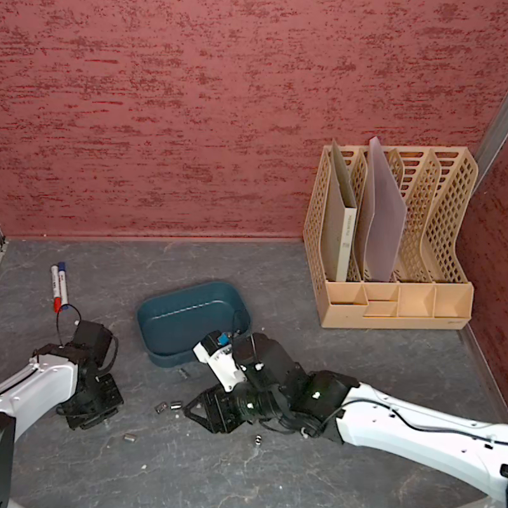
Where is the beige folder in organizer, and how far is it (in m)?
(341, 207), 0.879 m
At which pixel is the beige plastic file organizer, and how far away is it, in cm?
(434, 290), 101.8 cm
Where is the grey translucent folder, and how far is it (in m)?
(382, 229), 1.050 m
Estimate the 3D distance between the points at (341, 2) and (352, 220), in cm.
38.4
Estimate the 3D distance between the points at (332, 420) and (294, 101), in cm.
68.1
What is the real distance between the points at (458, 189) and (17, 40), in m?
1.001
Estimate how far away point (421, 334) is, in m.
1.058
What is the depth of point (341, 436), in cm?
56.6
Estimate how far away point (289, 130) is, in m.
1.014
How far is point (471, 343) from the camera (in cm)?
109.6
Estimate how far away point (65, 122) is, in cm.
100.1
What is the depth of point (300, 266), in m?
1.185
